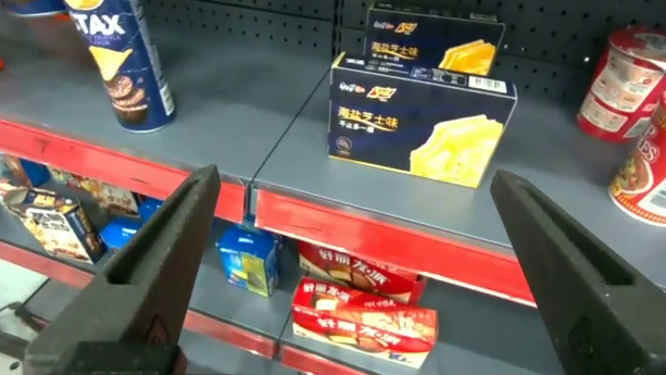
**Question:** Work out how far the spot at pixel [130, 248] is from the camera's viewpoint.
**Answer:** Maybe 8.2cm.

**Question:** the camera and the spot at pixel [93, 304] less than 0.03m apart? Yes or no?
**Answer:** no

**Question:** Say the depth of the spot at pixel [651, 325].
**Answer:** About 6.5cm.

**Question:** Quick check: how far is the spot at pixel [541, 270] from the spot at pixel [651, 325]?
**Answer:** 2.9cm or so.

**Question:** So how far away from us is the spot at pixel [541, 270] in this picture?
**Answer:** Close to 9.4cm.

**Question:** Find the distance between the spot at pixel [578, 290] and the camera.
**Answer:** Around 7.8cm.

